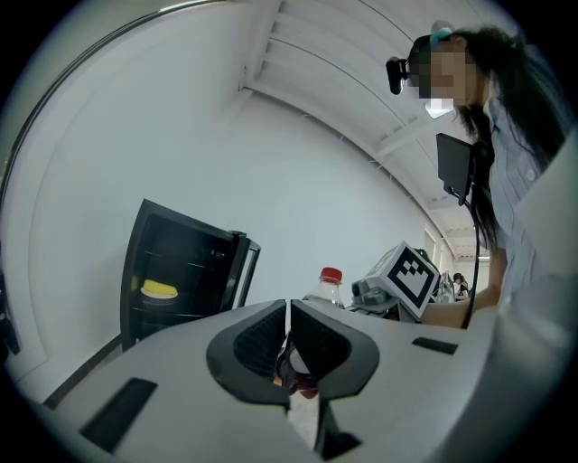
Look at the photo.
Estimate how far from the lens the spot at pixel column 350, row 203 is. ~157.0 cm.
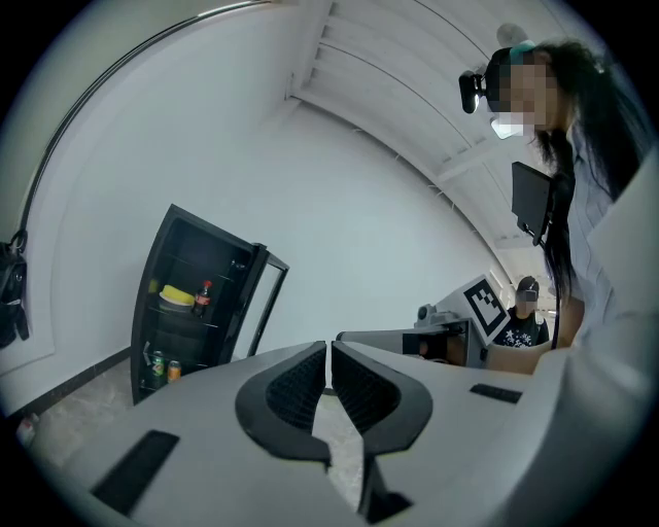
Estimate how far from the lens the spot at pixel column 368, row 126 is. ~139.2 cm.
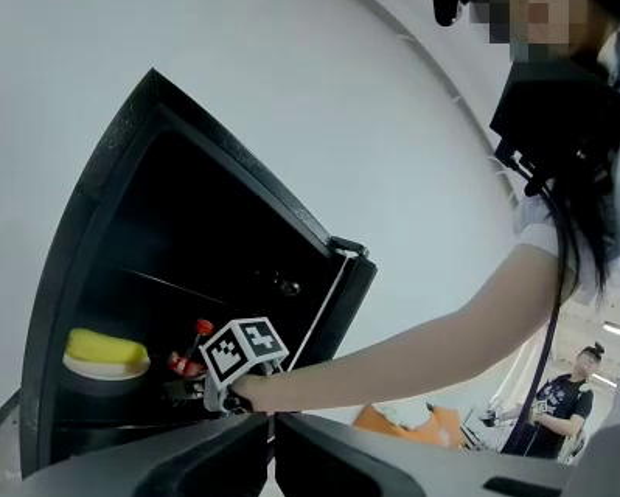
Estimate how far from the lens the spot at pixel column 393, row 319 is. ~135.7 cm.
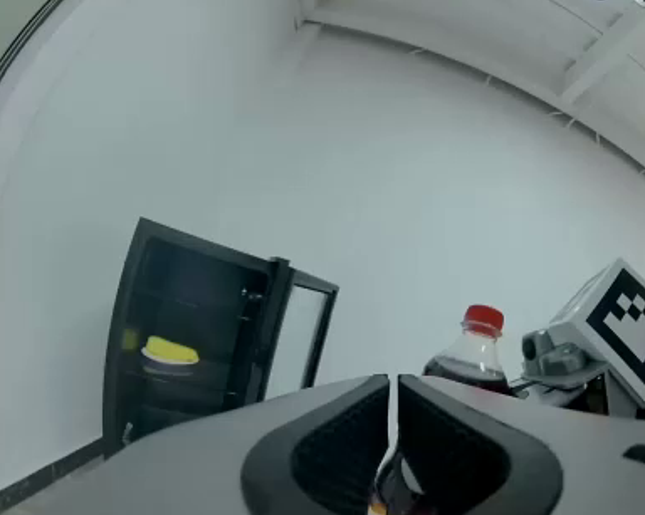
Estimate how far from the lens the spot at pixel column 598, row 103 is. ~103.5 cm.
